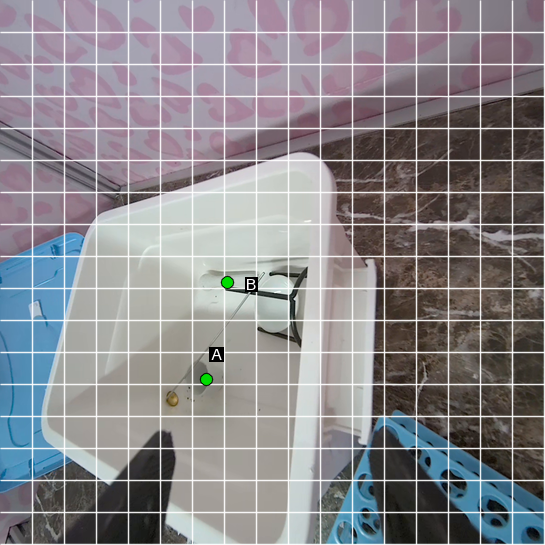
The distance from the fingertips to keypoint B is 35.8 cm.
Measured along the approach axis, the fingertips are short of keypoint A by 22.5 cm.
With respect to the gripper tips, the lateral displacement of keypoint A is 7.5 cm to the left.
